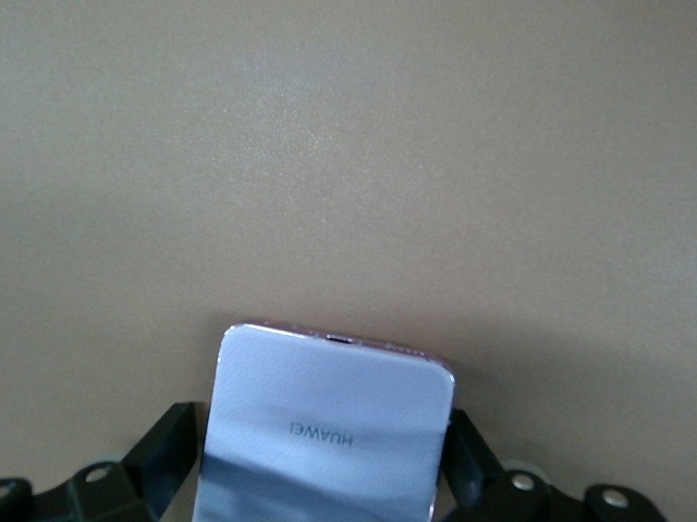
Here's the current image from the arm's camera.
### Fingertips to the pale lilac-white phone seen at (x=328, y=423): how far? Reply in plain English.
The pale lilac-white phone seen at (x=328, y=423) is 40 millimeters away.

